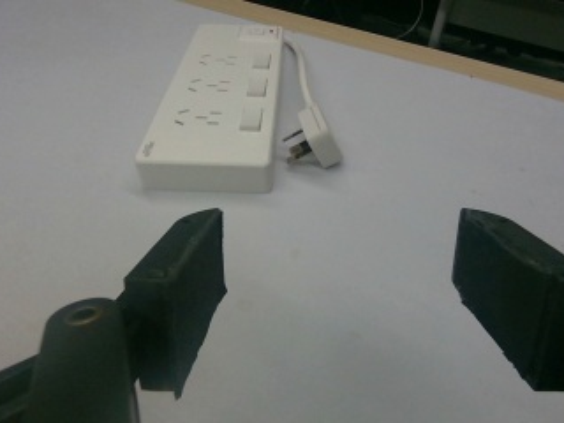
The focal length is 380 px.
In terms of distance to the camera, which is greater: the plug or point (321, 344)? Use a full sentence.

Of the plug and point (321, 344), the more distant from the viewpoint is the plug.

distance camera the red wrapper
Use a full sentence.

I can't see the red wrapper here.

